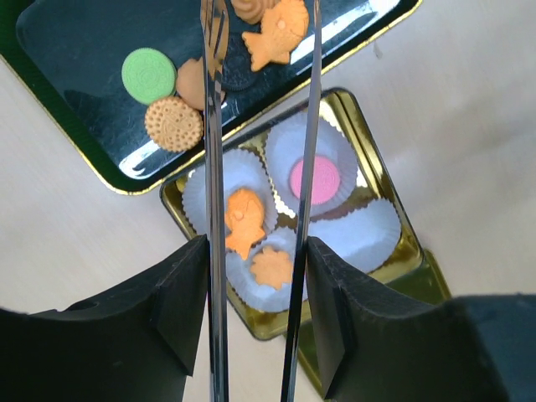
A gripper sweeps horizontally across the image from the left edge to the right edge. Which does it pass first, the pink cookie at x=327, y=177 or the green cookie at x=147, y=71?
the green cookie

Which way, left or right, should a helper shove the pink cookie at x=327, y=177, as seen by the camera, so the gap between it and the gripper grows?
right

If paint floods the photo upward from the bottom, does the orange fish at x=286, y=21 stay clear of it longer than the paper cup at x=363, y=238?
yes

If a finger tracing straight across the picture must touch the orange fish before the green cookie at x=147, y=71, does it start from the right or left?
right

